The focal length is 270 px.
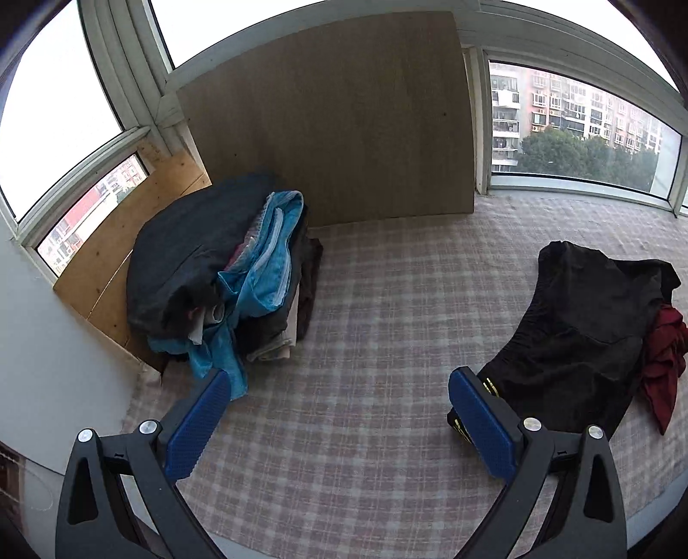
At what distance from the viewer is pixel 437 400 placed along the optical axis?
28.4 cm

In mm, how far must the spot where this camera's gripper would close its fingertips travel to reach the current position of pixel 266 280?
212

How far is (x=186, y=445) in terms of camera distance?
6.5cm

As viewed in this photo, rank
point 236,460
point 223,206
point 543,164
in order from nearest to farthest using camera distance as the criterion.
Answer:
point 236,460 → point 223,206 → point 543,164

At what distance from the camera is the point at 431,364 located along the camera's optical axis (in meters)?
0.315

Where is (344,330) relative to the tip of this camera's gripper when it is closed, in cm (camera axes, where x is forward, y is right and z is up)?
(25.2, 0.6, -2.3)

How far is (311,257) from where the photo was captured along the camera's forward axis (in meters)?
0.463

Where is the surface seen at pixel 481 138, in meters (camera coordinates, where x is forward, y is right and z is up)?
(0.425, 0.294, 0.317)

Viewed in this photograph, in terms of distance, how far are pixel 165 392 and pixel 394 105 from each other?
2.132 feet

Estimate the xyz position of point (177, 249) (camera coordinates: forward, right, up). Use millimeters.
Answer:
(312, -223, 58)

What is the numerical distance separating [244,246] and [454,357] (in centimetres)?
29.7

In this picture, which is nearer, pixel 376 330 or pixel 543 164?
pixel 376 330

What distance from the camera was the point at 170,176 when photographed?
47.9cm

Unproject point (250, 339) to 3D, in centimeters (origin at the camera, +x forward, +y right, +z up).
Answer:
(31.4, -11.2, -6.0)

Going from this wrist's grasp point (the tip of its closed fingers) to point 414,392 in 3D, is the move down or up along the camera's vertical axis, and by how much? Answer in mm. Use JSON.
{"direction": "down", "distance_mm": 90}

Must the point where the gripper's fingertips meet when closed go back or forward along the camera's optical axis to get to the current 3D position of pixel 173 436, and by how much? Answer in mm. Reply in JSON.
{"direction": "back", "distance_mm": 70}

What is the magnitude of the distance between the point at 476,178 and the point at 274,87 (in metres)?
0.463

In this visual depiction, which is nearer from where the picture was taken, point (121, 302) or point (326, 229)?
point (121, 302)

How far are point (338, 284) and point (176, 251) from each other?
0.262m

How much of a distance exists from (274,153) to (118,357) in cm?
51.3

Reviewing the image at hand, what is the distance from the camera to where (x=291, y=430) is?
30.2cm

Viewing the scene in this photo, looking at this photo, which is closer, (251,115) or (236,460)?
(236,460)

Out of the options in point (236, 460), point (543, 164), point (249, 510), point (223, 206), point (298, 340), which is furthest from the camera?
point (543, 164)

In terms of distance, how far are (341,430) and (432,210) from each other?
43.5 cm

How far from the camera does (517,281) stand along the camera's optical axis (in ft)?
1.163

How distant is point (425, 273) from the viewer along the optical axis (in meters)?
0.414

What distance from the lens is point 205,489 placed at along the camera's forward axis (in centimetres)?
25.6
